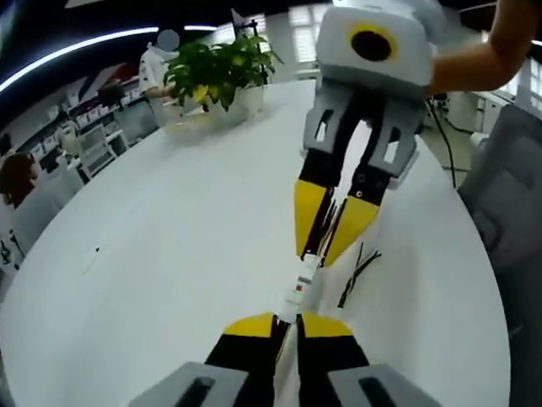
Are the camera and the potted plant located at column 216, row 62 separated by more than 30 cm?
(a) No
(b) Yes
b
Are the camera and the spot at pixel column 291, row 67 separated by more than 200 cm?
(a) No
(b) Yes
b
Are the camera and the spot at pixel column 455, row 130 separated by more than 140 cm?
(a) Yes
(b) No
a
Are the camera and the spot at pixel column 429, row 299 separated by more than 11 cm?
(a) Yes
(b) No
a
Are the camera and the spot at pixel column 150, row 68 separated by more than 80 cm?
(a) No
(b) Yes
b
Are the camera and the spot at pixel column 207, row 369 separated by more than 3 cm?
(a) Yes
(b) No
a
